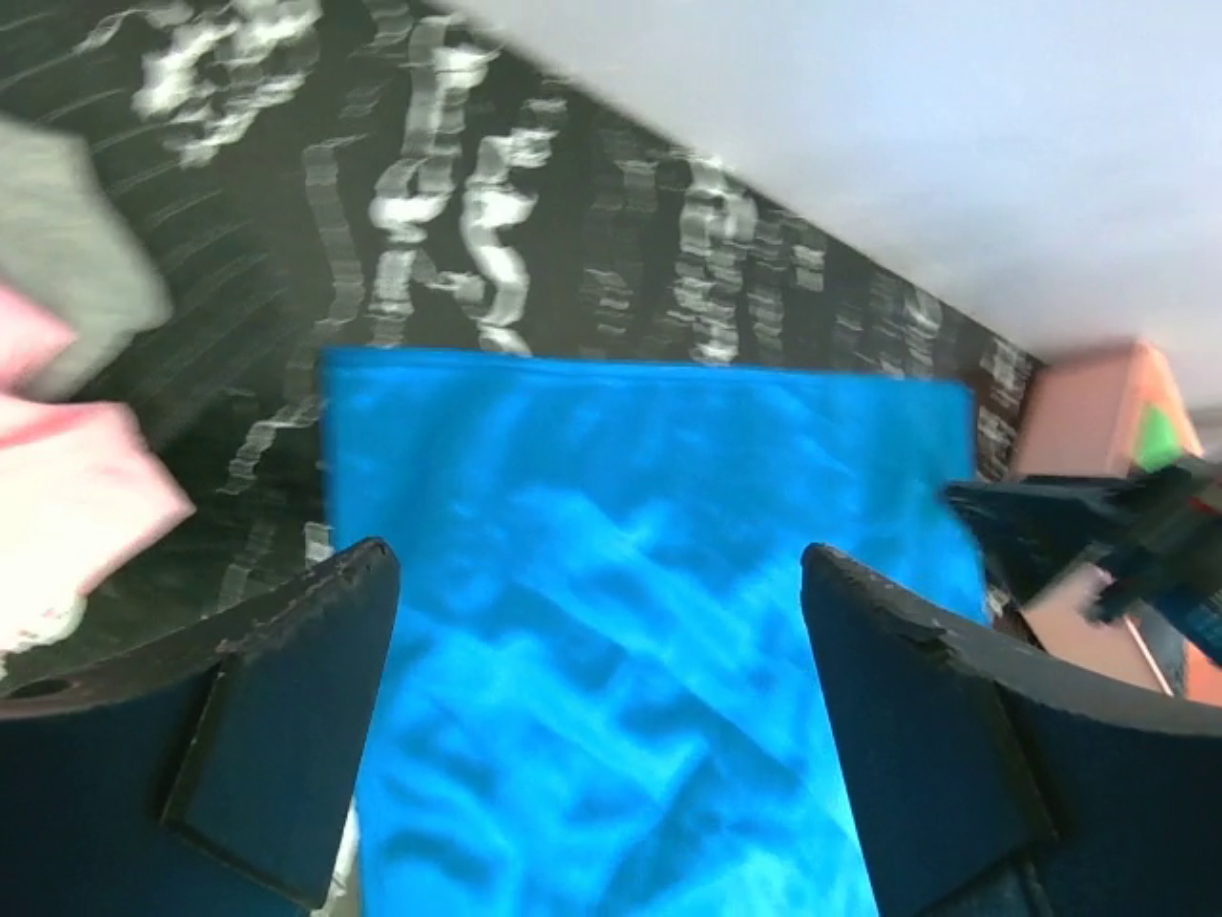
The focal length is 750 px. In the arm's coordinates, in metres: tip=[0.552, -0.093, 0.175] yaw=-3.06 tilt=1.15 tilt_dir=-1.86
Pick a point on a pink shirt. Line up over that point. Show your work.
Pink shirt: at (58, 495)
Going straight down, the gripper lands at: (339, 566)
Error right in the image: about -0.086 m
Error up in the image: about 0.017 m
Image right, in the arm's axes = (cos(yaw), sin(yaw)) = (cos(-3.06), sin(-3.06)) = (-0.997, -0.082)
Image up, in the arm's axes = (-sin(yaw), cos(yaw)) = (0.082, -0.997)
Move = error right * image right + error up * image up = -0.086 * (-0.997, -0.082) + 0.017 * (0.082, -0.997) = (0.087, -0.010) m
Goal = tip + move = (0.552, -0.093) + (0.087, -0.010) = (0.639, -0.103) m
Length of the move = sqrt(0.087^2 + (-0.010)^2) = 0.088 m
Lined up before moving (within 0.02 m)? 0.088 >= 0.02, so no
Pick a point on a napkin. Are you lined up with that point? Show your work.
Napkin: at (631, 574)
Going straight down, the gripper lands at: (339, 566)
Error right in the image: about 0.137 m
Error up in the image: about -0.001 m
Image right, in the arm's axes = (cos(yaw), sin(yaw)) = (cos(-3.06), sin(-3.06)) = (-0.997, -0.082)
Image up, in the arm's axes = (-sin(yaw), cos(yaw)) = (0.082, -0.997)
Move = error right * image right + error up * image up = 0.137 * (-0.997, -0.082) + (-0.001) * (0.082, -0.997) = (-0.137, -0.010) m
Goal = tip + move = (0.552, -0.093) + (-0.137, -0.010) = (0.415, -0.103) m
Length of the move = sqrt((-0.137)^2 + (-0.010)^2) = 0.137 m
Lined up (within 0.02 m)? 0.137 >= 0.02, so no
